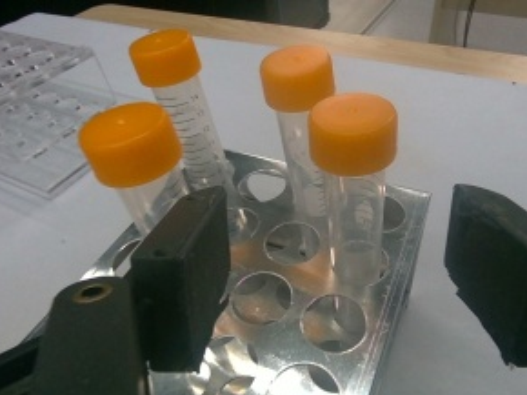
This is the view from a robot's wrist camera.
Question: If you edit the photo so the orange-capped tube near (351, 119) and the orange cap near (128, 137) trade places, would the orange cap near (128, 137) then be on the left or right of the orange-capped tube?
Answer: Right.

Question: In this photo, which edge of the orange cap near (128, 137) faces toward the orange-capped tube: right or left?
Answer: Right.

